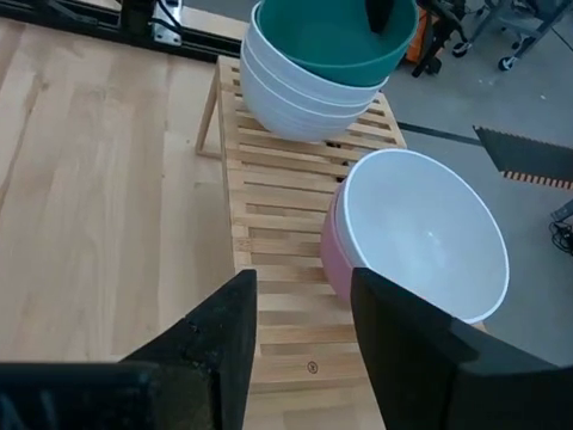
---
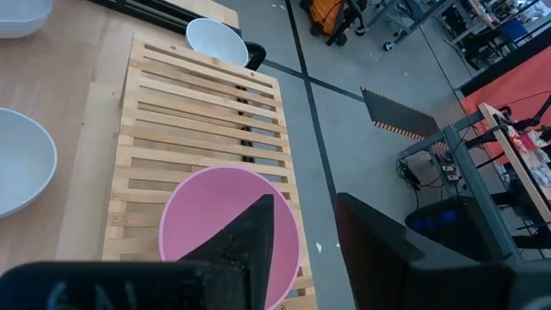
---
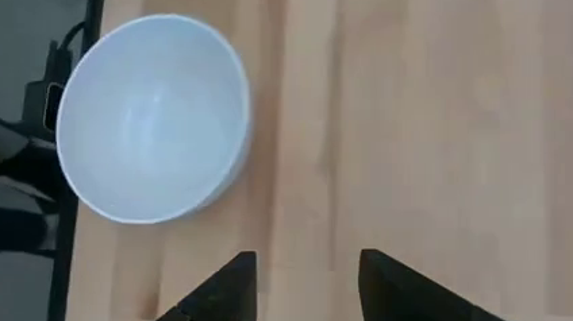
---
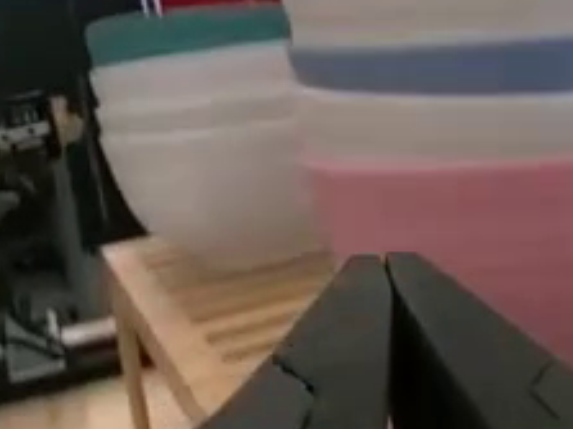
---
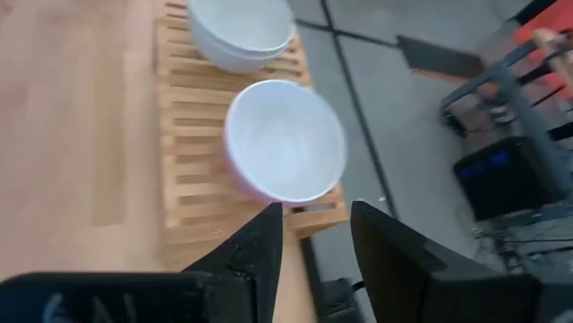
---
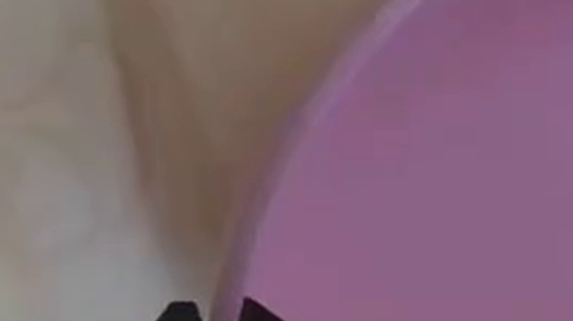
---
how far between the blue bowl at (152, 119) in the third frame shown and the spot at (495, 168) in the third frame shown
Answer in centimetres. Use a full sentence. The blue bowl at (152, 119) in the third frame shown and the spot at (495, 168) in the third frame shown are 26.4 centimeters apart.
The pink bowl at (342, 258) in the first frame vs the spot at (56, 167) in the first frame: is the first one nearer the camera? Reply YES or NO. YES.
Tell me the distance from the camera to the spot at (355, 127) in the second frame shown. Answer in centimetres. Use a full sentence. Along the camera's viewing axis, the spot at (355, 127) in the second frame shown is 250.8 centimeters out.
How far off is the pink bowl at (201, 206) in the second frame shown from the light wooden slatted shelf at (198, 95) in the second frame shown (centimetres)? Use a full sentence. The straight-line distance between the light wooden slatted shelf at (198, 95) in the second frame shown and the pink bowl at (201, 206) in the second frame shown is 18.9 centimeters.
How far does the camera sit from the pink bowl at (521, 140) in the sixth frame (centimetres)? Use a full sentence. The camera depth at the pink bowl at (521, 140) in the sixth frame is 13.8 centimeters.
